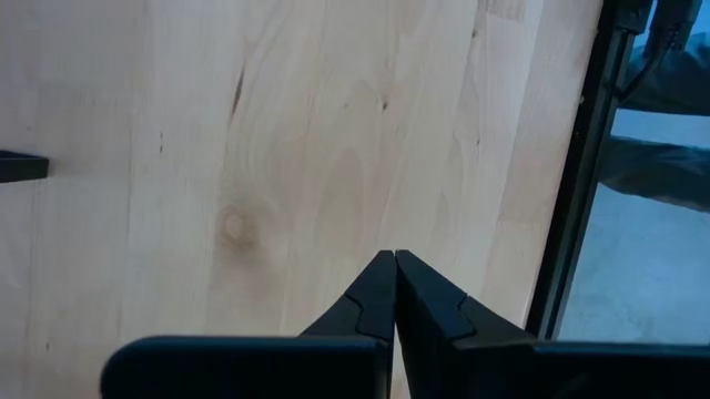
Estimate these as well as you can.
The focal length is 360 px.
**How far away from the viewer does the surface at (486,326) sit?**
6.2 centimetres

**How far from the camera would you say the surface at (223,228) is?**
21.5 centimetres

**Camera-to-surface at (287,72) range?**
20.9 centimetres

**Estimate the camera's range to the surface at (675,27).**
22.0 centimetres

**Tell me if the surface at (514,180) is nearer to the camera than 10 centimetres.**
no

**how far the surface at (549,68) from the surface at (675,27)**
7.0 centimetres

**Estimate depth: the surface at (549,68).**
24.7 centimetres

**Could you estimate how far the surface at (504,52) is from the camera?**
23.7 centimetres

